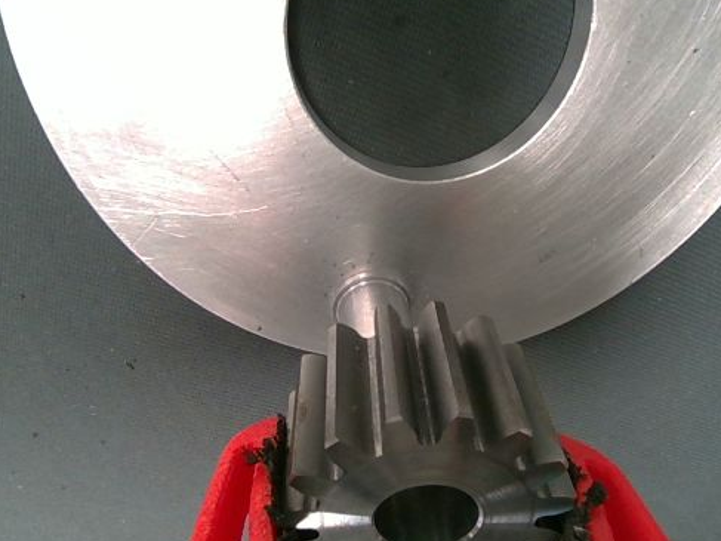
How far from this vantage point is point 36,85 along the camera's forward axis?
9.6 cm

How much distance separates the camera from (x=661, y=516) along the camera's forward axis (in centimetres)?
18.2

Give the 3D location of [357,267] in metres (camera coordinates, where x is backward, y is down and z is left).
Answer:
(-0.118, -0.001, 0.001)

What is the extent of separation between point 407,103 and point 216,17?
3.6 centimetres

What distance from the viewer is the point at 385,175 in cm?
10.9

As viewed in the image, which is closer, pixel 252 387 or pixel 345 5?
pixel 345 5

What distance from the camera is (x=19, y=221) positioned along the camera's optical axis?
4.36 inches

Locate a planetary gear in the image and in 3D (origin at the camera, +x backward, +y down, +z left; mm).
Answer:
(425, 467), at (-74, 26, -8)

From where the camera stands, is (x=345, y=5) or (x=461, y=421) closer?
(x=461, y=421)

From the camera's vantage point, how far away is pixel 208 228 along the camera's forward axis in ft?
0.366

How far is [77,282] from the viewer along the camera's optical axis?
4.67 inches

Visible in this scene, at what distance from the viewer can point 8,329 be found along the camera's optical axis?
0.405 feet

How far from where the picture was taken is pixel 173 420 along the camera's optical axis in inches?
5.54

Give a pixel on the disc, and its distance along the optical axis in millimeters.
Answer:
(172, 165), 104 millimeters

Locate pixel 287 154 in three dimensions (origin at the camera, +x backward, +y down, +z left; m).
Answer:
(-0.106, -0.021, 0.013)

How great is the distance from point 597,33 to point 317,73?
4.8 cm

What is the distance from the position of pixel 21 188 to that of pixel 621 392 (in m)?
0.148

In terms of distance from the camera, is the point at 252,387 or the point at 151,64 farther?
the point at 252,387

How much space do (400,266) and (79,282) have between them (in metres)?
0.067
